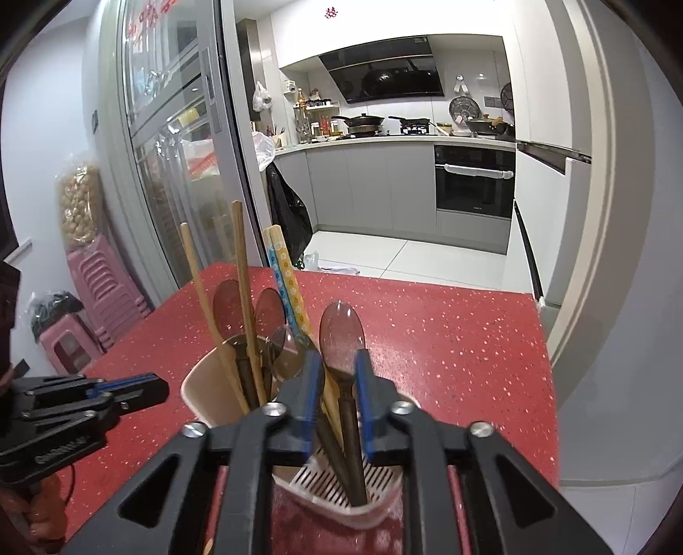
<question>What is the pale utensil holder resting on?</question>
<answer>The red speckled tabletop</answer>
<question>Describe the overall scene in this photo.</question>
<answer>A gripper reaches toward a holder full of spoons and chopsticks on a speckled table. Behind it, an open doorway leads to a kitchen with grey lower cabinets, a stove, a dark range hood and a built-in oven. Plastic stools are stacked against the wall on the left.</answer>
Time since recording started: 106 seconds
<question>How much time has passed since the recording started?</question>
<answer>106 seconds</answer>
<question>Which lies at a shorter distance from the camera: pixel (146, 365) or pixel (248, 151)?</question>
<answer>Pixel (146, 365).</answer>
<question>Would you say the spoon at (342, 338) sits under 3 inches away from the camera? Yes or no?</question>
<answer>No.</answer>
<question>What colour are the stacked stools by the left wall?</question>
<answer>The stacked stools are pink.</answer>
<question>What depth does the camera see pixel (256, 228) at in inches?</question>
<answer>23 inches.</answer>
